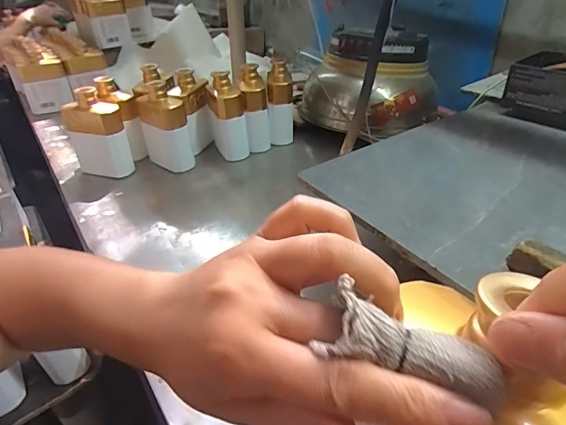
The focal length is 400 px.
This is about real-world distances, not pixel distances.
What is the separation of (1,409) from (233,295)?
0.575 meters

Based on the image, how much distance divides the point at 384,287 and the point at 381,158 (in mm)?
407

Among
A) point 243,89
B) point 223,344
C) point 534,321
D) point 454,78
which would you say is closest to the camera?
point 534,321

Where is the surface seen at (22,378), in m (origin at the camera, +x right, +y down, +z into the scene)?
(-0.375, 0.239, 0.575)

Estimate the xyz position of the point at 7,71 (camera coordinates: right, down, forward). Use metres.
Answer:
(-0.808, -0.413, 1.170)

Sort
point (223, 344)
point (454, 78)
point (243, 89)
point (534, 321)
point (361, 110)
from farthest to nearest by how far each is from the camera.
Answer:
1. point (454, 78)
2. point (243, 89)
3. point (361, 110)
4. point (223, 344)
5. point (534, 321)

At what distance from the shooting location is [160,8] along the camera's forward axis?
1.531 meters

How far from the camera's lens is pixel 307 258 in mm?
151

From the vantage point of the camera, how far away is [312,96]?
36.02 inches

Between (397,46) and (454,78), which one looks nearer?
(397,46)

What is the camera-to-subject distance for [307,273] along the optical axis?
0.153m

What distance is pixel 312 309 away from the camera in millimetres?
150

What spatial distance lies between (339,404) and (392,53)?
78.1 centimetres

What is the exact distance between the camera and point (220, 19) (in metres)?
1.240

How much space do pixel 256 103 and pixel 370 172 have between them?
0.342 m

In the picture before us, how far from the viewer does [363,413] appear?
0.419 feet

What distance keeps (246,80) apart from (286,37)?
24.23 inches

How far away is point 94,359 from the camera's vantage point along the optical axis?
1.933ft

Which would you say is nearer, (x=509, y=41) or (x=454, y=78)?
(x=509, y=41)

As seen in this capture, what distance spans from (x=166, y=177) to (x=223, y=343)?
0.705m

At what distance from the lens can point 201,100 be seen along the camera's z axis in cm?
81.3

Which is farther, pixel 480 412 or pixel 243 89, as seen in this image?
pixel 243 89

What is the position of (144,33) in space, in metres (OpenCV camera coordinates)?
(-0.415, -0.535, 1.192)
